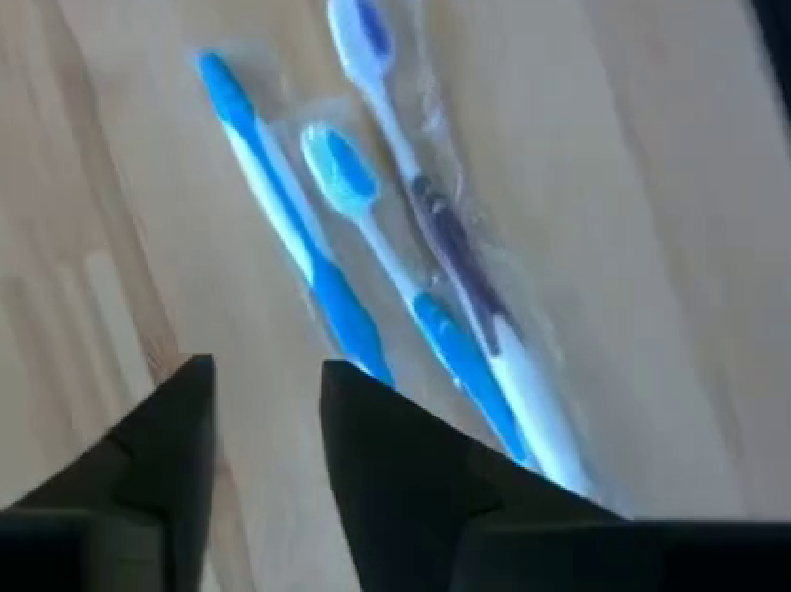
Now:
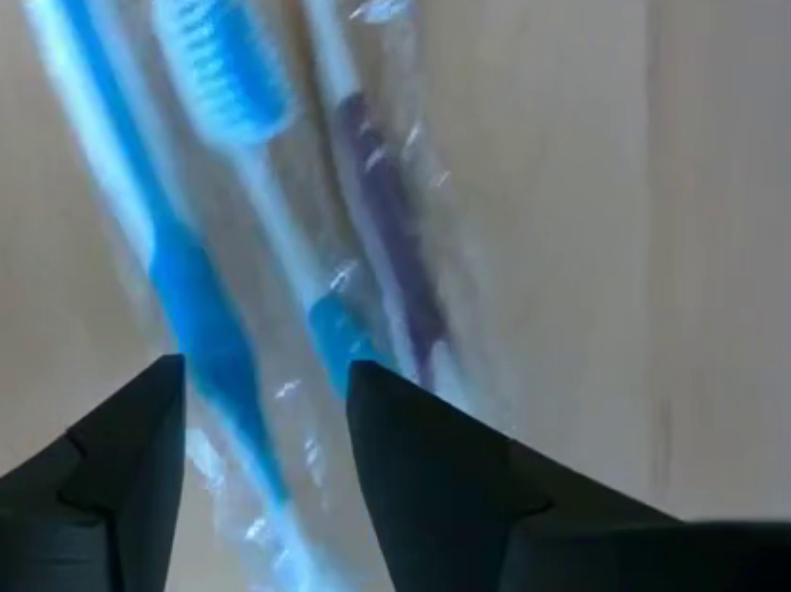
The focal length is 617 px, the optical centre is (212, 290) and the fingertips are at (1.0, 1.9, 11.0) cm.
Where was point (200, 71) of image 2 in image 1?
[329, 176]
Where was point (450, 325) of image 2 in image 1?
[502, 304]
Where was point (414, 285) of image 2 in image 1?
[473, 281]
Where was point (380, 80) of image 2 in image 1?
[434, 165]
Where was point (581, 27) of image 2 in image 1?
[564, 116]
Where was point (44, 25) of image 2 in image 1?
[246, 167]
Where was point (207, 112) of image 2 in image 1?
[333, 198]
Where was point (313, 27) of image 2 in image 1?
[390, 145]
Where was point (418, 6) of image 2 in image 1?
[452, 123]
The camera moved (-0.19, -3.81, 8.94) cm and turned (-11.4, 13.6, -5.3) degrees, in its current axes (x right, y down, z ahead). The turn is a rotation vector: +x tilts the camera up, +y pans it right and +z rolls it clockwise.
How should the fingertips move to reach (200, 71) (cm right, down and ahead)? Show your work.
In image 1: (329, 176)
Lens distortion: small
With the camera's turn undone = (329, 176) rotated by (11.4, -13.6, 5.3) degrees = (200, 51)
Parallax in y = 51 - 71 = -20 px
Pixels from centre = 51 - 290 = -239 px
Depth = (focal length × move down - pixels from centre × move ahead) / parallax = (617 × (-3.81) - (-239) × 8.94) / (-20) = (-2350.77 - (-2136.66)) / (-20) = -214.11 / (-20) = 10.7 cm
Right of the camera = (x - centre x) × depth / focal length = (200 - 212) × 10.7 / 617 = -0.2 cm
Down from the camera = (y - centre y) × depth / focal length = (71 - 290) × 10.7 / 617 = -3.8 cm
Offset = (right, down, depth) - fingertips = (-0.2, -3.8, 10.7) - (1.0, 1.9, 11.0) = (-1.2, -5.7, -0.3) cm
If I closed now, would that point be between the fingertips? no
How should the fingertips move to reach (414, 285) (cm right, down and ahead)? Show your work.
In image 1: (473, 281)
Lens distortion: small
With the camera's turn undone = (473, 281) rotated by (11.4, -13.6, 5.3) degrees = (322, 177)
Parallax in y = 177 - 285 = -108 px
Pixels from centre = 177 - 290 = -113 px
Depth = (focal length × move down - pixels from centre × move ahead) / parallax = (617 × (-3.81) - (-113) × 8.94) / (-108) = (-2350.77 - (-1010.22)) / (-108) = -1340.55 / (-108) = 12.4 cm
Right of the camera = (x - centre x) × depth / focal length = (414 - 212) × 12.4 / 617 = 4.1 cm
Down from the camera = (y - centre y) × depth / focal length = (285 - 290) × 12.4 / 617 = -0.1 cm
Offset = (right, down, depth) - fingertips = (4.1, -0.1, 12.4) - (1.0, 1.9, 11.0) = (3.1, -2.0, 1.4) cm
If I closed now, would that point be between the fingertips? no
